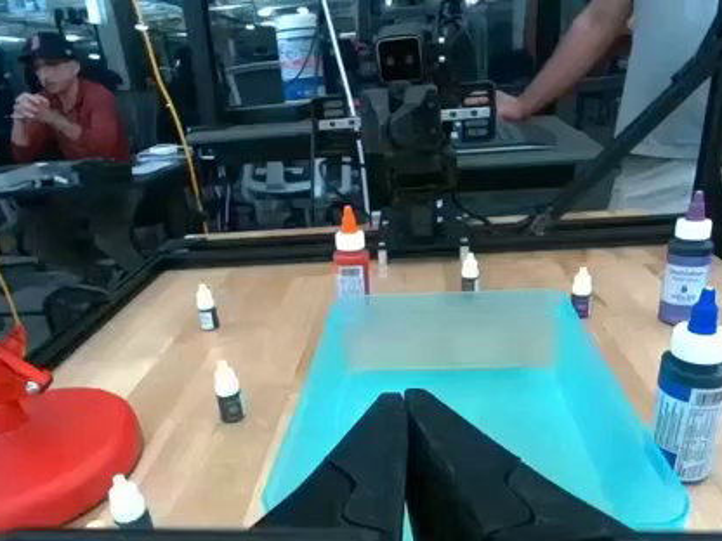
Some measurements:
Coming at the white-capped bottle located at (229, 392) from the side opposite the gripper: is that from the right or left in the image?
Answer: Left
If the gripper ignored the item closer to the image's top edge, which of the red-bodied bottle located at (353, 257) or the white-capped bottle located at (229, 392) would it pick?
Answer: The white-capped bottle
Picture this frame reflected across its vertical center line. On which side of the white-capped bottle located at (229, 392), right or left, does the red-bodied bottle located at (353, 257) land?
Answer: Left
